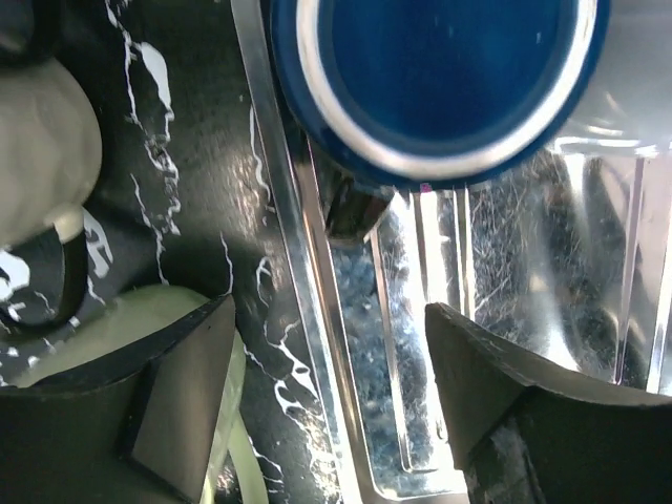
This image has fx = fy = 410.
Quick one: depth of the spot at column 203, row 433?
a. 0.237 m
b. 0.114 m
b.
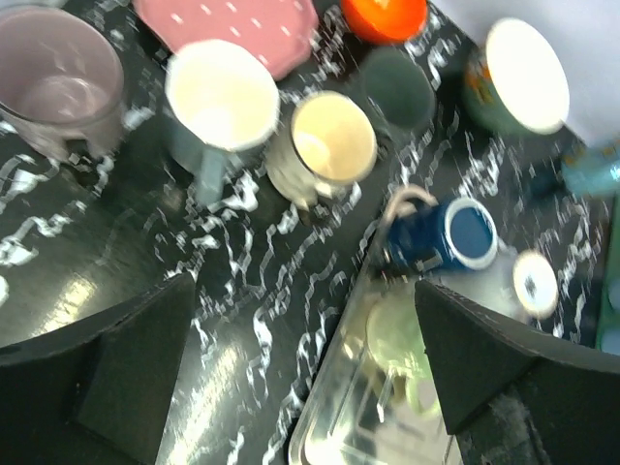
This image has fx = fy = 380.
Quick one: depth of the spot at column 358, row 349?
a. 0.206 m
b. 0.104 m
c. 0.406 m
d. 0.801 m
c.
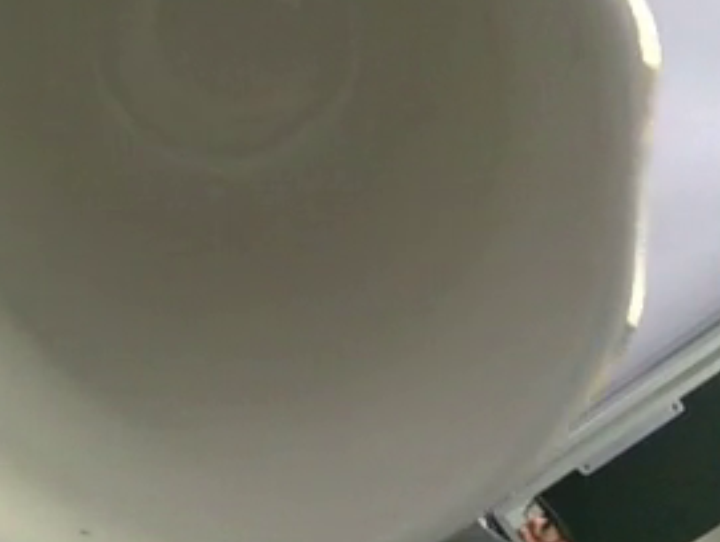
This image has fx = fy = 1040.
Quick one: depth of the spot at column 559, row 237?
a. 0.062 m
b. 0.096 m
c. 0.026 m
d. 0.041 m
b.
